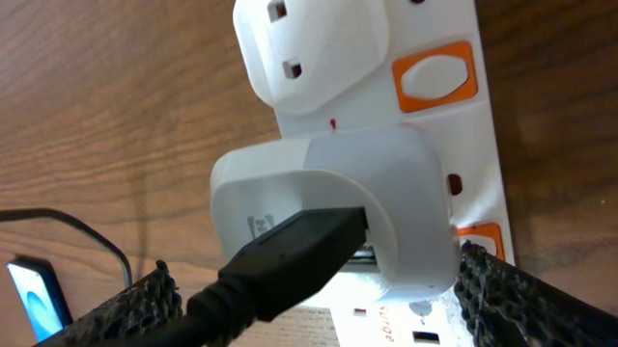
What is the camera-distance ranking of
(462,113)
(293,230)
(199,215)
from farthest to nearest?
(199,215), (462,113), (293,230)

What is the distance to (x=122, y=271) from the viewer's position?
0.775 ft

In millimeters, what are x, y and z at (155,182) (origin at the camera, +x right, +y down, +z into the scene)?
(-91, 6, 189)

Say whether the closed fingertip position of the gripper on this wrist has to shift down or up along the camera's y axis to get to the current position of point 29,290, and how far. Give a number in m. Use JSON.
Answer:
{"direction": "down", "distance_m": 0.082}

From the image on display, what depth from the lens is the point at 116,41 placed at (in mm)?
171

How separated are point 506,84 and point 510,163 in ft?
0.09

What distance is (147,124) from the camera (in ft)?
0.58

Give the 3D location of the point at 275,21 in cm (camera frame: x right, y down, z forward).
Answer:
(-0.9, -4.7, 9.6)

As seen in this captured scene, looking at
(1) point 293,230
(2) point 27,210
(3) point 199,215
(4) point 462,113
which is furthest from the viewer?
(2) point 27,210

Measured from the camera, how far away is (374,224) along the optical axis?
0.07 meters

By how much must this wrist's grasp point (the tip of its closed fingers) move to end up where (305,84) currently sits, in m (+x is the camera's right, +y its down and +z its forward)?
(0.000, -0.062, 0.004)

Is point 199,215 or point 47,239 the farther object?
point 47,239

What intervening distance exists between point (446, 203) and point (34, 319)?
430 mm

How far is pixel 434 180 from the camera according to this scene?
0.217 ft

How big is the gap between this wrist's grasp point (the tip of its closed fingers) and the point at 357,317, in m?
0.04

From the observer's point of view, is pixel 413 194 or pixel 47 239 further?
pixel 47 239

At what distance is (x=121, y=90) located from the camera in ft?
0.59

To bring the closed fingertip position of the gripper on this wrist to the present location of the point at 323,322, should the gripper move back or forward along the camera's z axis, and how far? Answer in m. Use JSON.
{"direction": "forward", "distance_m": 0.068}

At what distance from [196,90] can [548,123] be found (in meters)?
0.15

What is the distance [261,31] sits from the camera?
0.324 ft

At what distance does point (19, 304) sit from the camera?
0.35 m

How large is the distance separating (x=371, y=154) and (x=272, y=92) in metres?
0.05

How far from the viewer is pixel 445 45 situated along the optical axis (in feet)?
0.28

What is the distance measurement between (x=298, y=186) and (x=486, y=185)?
5.8cm

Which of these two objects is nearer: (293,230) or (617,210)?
(293,230)

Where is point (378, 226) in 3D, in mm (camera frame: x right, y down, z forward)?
(15, 12, 68)

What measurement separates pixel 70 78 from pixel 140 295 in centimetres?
18.4
